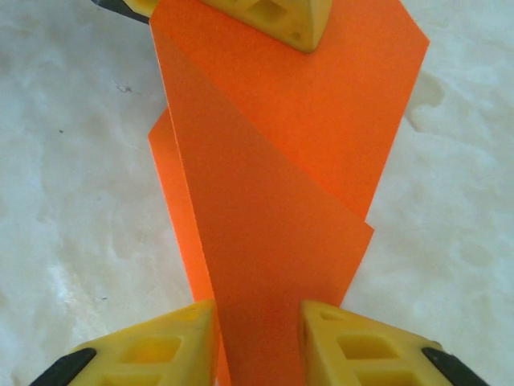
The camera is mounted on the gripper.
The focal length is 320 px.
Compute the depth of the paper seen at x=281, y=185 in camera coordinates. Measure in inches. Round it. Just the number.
4
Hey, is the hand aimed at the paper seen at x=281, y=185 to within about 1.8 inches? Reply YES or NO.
YES
